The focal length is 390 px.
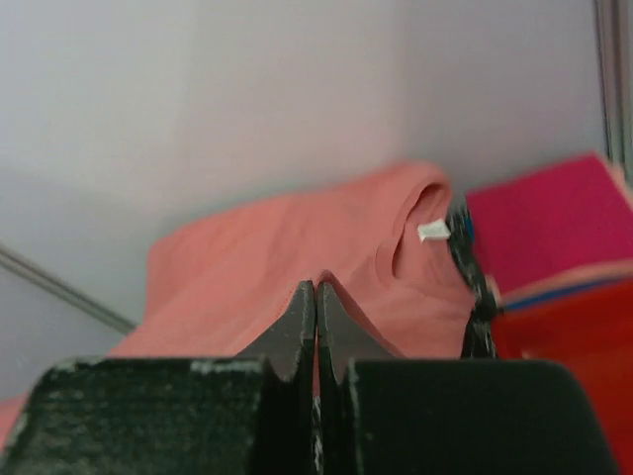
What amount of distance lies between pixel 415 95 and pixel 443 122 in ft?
0.244

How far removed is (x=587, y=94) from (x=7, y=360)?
47.52 inches

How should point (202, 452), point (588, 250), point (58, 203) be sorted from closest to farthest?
point (202, 452) → point (588, 250) → point (58, 203)

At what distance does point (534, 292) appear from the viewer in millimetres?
522

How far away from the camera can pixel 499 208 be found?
2.099 feet

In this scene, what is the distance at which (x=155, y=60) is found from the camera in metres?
0.569

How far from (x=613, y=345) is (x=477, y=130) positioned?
0.389m

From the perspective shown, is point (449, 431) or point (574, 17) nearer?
point (449, 431)

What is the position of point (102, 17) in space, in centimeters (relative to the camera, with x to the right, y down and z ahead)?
(-29.9, -30.7, 52.4)

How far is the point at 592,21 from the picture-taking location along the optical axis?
1.792 feet

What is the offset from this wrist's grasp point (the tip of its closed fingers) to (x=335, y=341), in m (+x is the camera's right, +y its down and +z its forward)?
(0.005, 0.004, -0.060)

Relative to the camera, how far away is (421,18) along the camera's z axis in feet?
1.764

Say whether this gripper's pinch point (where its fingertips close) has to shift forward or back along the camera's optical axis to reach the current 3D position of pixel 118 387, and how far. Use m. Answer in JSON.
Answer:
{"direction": "back", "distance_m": 0.117}

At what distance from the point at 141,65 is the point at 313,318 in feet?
1.987

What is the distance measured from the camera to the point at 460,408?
31 mm

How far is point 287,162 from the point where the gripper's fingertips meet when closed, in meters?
0.587

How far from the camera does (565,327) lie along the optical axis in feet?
1.664

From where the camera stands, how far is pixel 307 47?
0.561 m

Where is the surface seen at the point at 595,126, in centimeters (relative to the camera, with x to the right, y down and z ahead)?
(48.3, -20.3, 67.1)

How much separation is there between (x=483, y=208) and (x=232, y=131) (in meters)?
0.446

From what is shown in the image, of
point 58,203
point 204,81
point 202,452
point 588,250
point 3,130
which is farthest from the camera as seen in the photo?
point 58,203

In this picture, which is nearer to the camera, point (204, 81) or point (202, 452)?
point (202, 452)

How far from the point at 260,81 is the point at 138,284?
2.047ft

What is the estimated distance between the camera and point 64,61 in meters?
0.564

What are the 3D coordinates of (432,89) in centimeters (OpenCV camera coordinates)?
(17.9, -24.2, 61.4)

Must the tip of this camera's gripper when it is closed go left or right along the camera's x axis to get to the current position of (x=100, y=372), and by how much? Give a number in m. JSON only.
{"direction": "left", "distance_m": 0.017}
